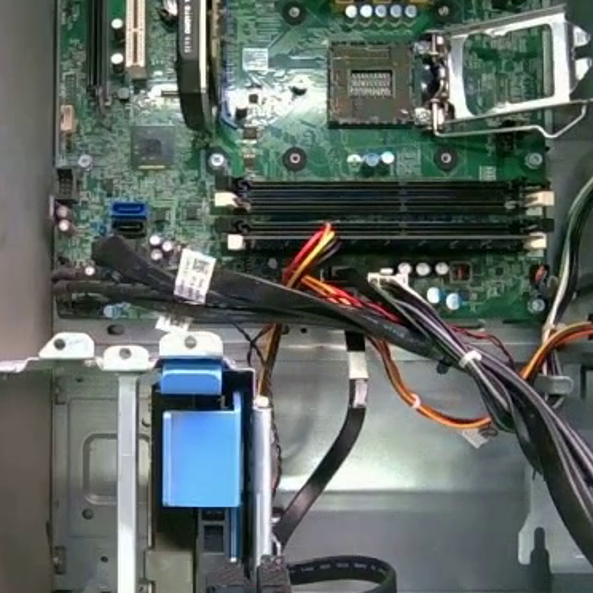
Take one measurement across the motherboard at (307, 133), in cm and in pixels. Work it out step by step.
Physical span ~ 23.8 cm
Edge pixels: (59, 133), (541, 133)
Span in the image = 541 - 59 = 482 px
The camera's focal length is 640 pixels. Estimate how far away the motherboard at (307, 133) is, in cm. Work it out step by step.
Distance from the camera = focal length * physical span / span in the image = 640 * 23.8 / 482 = 31.6 cm
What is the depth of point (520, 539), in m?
0.266
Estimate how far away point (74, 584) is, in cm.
32.2
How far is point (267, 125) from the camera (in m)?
0.316
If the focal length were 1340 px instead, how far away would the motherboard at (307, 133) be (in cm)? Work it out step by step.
Distance from the camera = focal length * physical span / span in the image = 1340 * 23.8 / 482 = 66.2 cm
